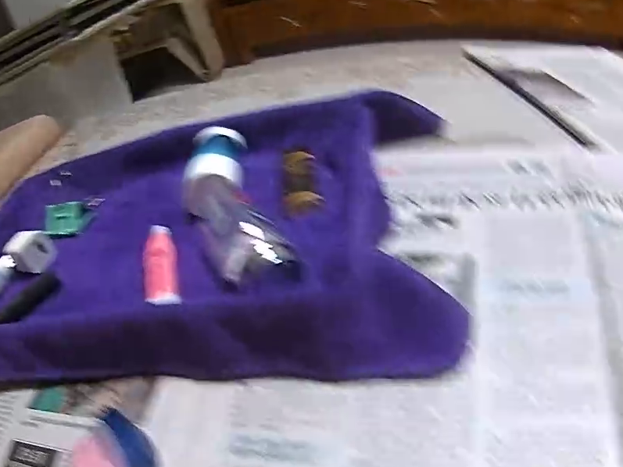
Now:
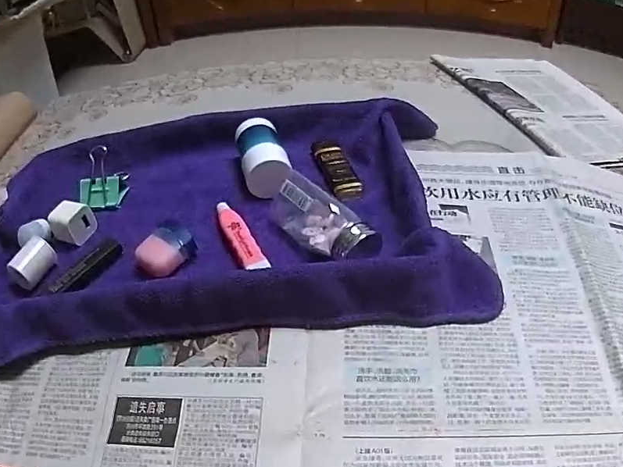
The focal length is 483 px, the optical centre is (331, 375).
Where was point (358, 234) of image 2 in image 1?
[272, 260]
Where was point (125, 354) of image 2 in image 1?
[32, 395]
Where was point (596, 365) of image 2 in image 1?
[599, 451]
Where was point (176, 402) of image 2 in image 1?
[54, 454]
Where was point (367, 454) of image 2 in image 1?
out of view
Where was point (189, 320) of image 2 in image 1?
[82, 362]
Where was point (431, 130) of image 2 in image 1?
[432, 125]
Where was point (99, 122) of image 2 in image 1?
[103, 142]
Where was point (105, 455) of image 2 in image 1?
out of view
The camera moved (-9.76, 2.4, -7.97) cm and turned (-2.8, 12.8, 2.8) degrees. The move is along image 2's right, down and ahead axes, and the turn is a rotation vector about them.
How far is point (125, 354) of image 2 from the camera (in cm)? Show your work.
Same point in image 1: (32, 395)
Lens distortion: too large to triangulate
Depth ~ 28.0 cm
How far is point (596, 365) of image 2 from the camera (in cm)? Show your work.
Same point in image 1: (599, 451)
Lens distortion: too large to triangulate
Depth ~ 26.8 cm
